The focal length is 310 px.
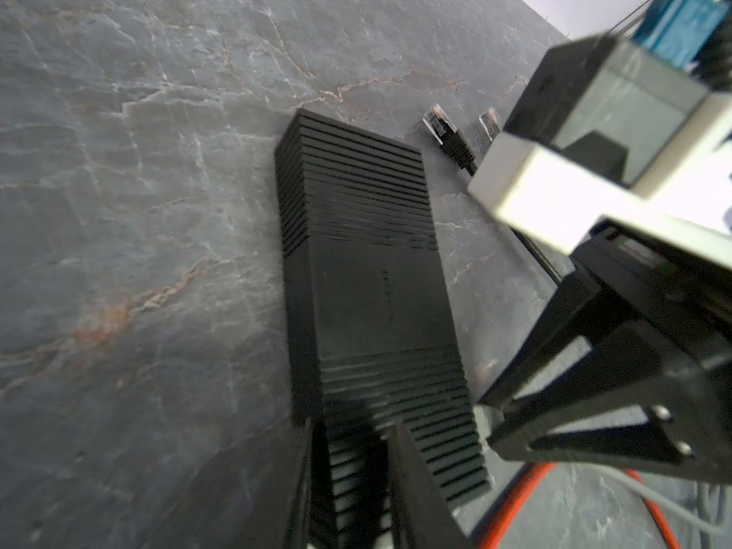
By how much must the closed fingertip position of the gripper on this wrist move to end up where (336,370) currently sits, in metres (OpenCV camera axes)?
(-0.002, -0.021, 0.003)

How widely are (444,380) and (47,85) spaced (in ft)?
0.550

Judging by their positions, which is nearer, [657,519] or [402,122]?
[402,122]

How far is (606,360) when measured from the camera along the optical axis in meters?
0.117

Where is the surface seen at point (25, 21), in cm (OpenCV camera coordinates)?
(-11.5, -8.0, 9.5)

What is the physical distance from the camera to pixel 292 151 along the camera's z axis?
122 mm

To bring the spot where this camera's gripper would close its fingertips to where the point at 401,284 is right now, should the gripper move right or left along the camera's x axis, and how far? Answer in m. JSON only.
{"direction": "right", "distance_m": 0.021}

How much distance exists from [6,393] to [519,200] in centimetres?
14.2

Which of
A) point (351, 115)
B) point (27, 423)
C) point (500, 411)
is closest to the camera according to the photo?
point (27, 423)

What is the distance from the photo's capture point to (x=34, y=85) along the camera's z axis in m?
0.092

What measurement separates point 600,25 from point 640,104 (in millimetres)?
696

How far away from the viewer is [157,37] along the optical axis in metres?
0.120

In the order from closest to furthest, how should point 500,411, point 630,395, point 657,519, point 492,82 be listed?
point 630,395, point 500,411, point 657,519, point 492,82

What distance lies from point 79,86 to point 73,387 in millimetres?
94

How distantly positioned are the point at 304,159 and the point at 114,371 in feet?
0.293

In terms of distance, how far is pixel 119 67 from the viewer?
0.109 meters

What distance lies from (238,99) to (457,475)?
167 millimetres

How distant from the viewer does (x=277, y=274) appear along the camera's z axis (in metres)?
0.123

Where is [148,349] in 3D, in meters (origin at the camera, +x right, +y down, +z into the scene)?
(-0.068, 0.022, 0.092)

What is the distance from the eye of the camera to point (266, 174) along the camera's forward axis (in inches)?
5.21

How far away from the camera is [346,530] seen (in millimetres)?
85

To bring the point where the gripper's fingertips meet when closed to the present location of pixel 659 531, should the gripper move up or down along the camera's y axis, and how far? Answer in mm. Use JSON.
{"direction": "down", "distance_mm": 119}

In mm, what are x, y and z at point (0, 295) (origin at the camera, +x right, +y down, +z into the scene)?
(-98, 5, 76)

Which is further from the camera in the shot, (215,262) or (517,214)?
(215,262)

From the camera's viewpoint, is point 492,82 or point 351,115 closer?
point 351,115

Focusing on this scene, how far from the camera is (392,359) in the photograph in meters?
0.110

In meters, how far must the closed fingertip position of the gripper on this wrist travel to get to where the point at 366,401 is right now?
0.015
